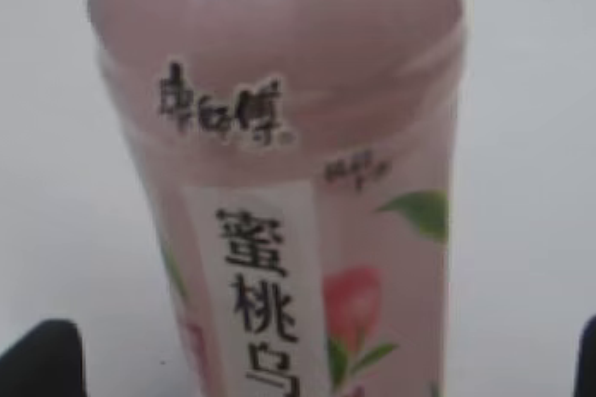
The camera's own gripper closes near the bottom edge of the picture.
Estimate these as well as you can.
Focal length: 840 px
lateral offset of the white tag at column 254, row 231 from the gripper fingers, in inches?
0.5 inches left

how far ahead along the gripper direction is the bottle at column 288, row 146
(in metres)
Approximately 0.011 metres

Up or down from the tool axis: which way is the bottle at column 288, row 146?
Up

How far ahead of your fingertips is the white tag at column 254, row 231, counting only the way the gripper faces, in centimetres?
Approximately 1.7 centimetres

